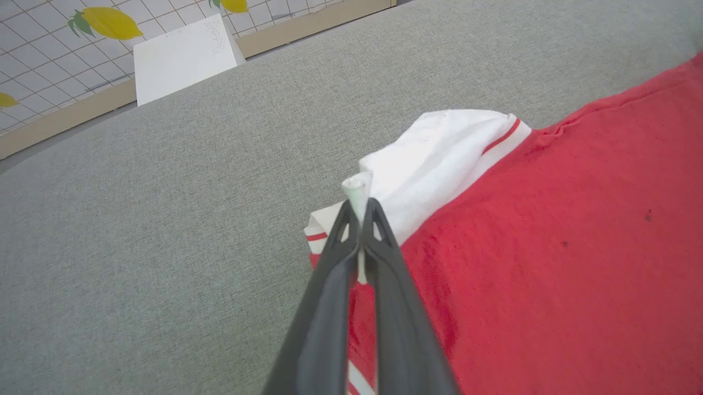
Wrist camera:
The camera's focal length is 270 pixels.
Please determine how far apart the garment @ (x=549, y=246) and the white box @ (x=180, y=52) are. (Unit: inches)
Best guess: 29.5 inches.
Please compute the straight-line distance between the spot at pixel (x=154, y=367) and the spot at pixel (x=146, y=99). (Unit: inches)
Roughly 22.8 inches.
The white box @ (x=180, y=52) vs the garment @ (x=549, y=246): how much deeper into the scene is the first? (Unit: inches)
by 16.9 inches
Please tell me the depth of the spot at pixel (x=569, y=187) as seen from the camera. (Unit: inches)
It's roughly 7.0 inches from the lens.
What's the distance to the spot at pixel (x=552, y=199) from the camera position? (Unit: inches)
Roughly 6.9 inches from the viewpoint.
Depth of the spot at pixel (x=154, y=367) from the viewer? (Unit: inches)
The spot at pixel (x=154, y=367) sits about 6.3 inches away.
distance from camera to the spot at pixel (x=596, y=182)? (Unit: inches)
The depth is 7.0 inches.
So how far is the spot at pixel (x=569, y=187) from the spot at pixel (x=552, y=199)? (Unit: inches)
Roughly 0.6 inches.
